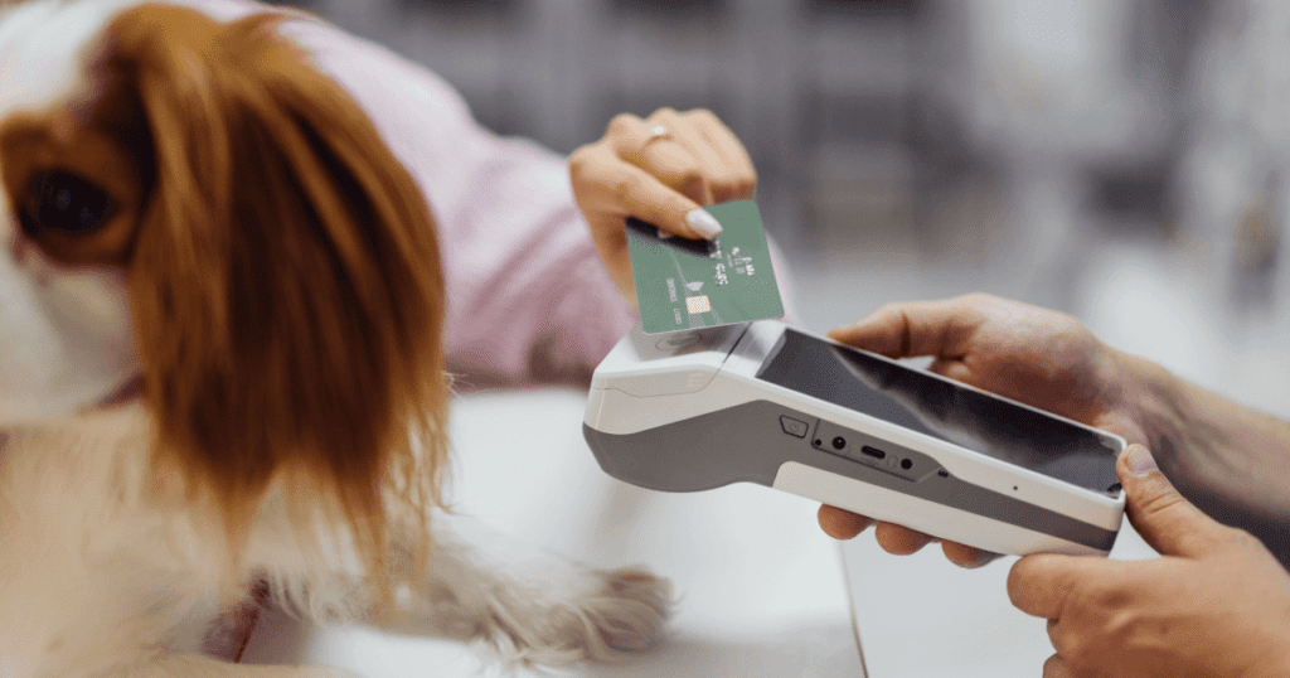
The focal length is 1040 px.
Q: Does the camera see the green credit card from a shorter distance than the point at (1070, 368)?
A: yep
Q: How far does the camera sit from the point at (534, 565)?
A: The depth is 47.5 centimetres.
Q: How far do you reckon the point at (98, 13) is from the green credit card at pixel (704, 272)?
A: Roughly 22.6 centimetres in a straight line.
Q: The point at (98, 13) further away than the point at (1233, 489)?
A: nope
